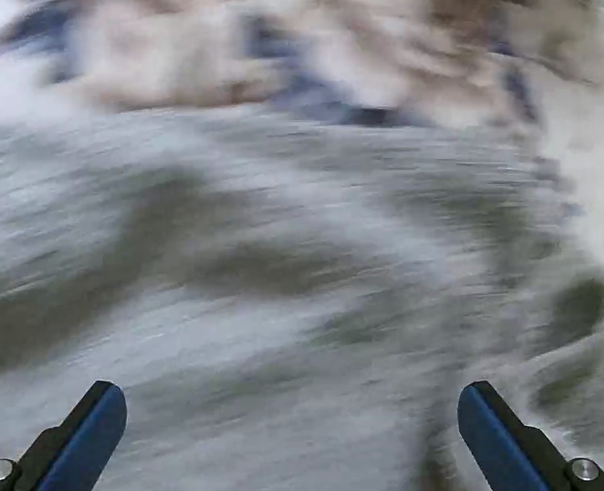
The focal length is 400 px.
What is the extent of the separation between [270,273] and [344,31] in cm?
15.6

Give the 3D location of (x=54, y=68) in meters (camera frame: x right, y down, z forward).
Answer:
(-0.134, -0.099, 0.174)

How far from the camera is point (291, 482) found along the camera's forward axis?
0.190 meters

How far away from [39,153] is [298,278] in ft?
0.498

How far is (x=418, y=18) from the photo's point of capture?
24.3 cm

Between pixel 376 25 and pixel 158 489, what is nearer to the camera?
pixel 158 489

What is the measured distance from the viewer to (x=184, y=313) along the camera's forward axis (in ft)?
0.608

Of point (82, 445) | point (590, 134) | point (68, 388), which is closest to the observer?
point (82, 445)

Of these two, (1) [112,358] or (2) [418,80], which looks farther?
(2) [418,80]

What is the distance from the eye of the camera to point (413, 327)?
22.4 centimetres

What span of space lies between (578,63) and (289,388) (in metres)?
0.398

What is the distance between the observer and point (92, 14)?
179 millimetres

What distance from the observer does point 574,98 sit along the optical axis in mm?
296

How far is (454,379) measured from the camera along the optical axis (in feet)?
0.742

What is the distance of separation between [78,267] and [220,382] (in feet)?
0.293

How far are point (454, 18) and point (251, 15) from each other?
155mm

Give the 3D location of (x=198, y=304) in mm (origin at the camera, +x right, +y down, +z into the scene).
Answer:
(-50, 28, 188)

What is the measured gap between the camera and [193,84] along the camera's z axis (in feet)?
0.651

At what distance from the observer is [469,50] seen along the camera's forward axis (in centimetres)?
25.6

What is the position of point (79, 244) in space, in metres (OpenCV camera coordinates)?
(-0.107, -0.001, 0.172)

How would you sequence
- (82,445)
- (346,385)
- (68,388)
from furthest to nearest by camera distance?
(346,385) > (68,388) > (82,445)

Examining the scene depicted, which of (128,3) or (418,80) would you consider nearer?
(128,3)

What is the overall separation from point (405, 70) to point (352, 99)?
0.048m
